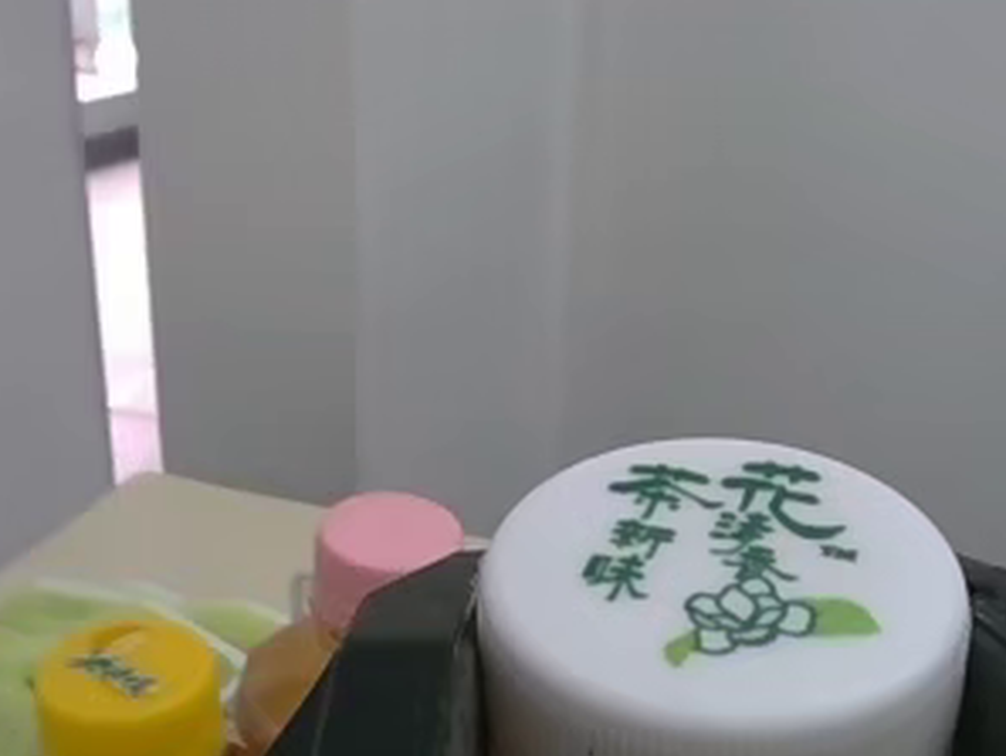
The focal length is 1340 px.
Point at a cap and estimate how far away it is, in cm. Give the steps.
Location: (726, 628)
Edges: (486, 693), (960, 693)
Size in pixels = 960 - 486 = 474 px
Actual size ≈ 2.8 cm
Distance from the camera = focal length * actual size / size in pixels = 1340 * 2.8 / 474 = 7.9 cm
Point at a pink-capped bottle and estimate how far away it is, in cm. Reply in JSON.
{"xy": [411, 523], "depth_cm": 26.0}
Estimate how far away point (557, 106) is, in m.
1.055
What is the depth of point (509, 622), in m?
0.080
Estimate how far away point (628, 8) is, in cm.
96.7
